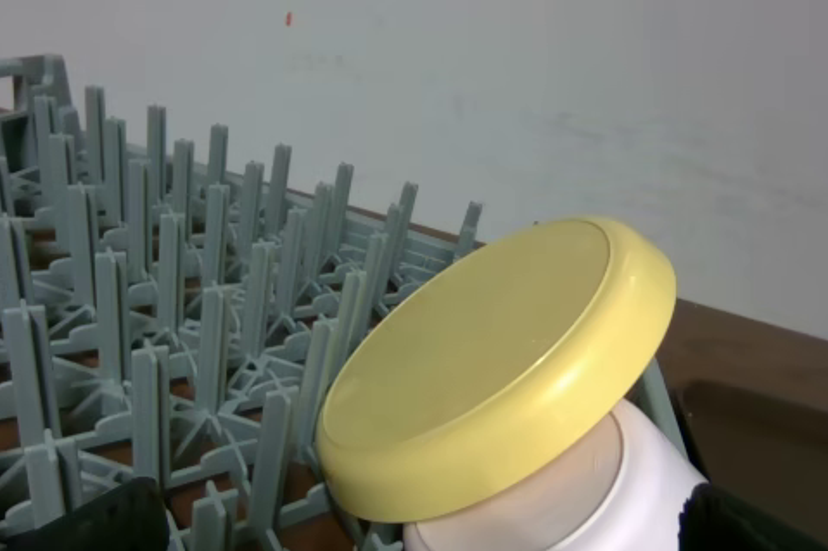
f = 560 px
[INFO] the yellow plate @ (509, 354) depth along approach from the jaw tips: 10.5 centimetres.
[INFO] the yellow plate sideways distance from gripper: Right 3.1 centimetres.
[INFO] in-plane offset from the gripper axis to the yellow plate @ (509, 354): Right 3.1 centimetres / down 3.1 centimetres.
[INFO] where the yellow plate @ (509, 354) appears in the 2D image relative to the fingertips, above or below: Above.
